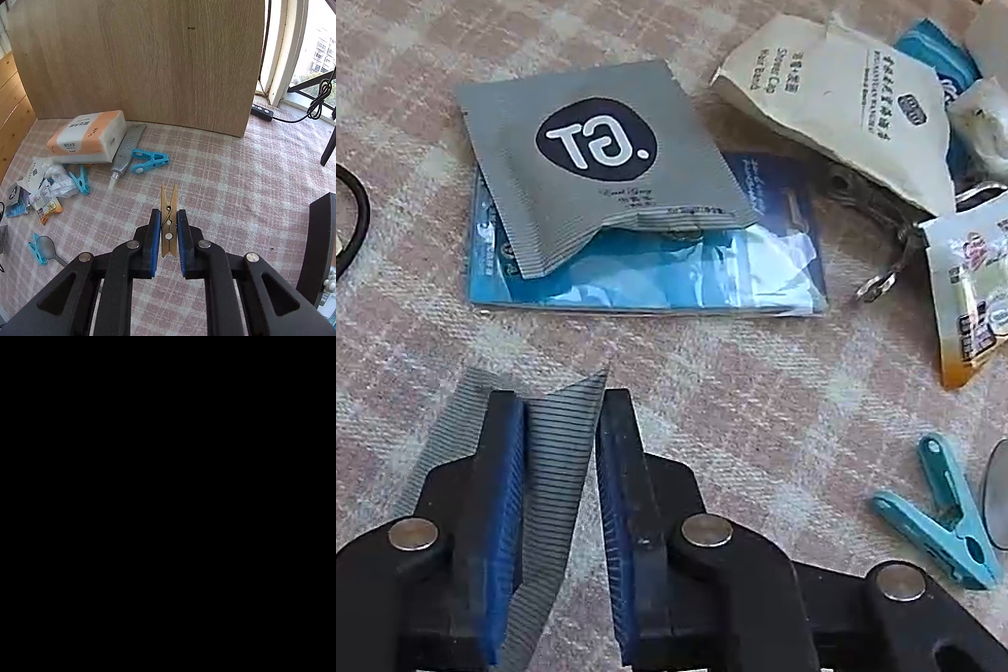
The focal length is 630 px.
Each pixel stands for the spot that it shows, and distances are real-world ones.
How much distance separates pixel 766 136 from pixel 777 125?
0.028m

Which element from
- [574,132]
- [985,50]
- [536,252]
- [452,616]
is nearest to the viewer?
[452,616]

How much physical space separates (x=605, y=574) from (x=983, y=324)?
0.145 m

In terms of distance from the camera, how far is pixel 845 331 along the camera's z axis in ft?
0.655

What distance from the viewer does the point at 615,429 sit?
0.108 m

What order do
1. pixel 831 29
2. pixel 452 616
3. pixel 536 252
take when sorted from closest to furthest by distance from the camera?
pixel 452 616
pixel 536 252
pixel 831 29

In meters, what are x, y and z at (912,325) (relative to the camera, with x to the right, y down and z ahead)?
(0.083, -0.001, 0.207)

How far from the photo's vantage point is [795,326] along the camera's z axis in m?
0.196

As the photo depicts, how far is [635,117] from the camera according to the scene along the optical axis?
19.3cm

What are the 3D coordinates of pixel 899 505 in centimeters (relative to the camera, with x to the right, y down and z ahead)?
(6.8, 5.1, 17.4)

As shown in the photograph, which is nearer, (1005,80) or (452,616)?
(452,616)

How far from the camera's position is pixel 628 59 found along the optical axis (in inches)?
8.37

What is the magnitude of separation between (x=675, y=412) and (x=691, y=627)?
0.352ft

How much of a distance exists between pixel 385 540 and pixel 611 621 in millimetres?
98

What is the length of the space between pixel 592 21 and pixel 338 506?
0.187 metres

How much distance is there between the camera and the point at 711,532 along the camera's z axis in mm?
83

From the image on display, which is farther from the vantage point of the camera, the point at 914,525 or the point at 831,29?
the point at 831,29

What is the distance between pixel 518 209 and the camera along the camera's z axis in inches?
6.61

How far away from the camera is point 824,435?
18.7 centimetres

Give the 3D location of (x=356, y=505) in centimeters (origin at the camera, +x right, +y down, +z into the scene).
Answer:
(-8.0, 4.7, 14.8)

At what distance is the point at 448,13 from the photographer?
0.201 metres

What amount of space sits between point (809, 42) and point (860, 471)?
0.148m

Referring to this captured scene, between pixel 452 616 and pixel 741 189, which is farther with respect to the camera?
pixel 741 189
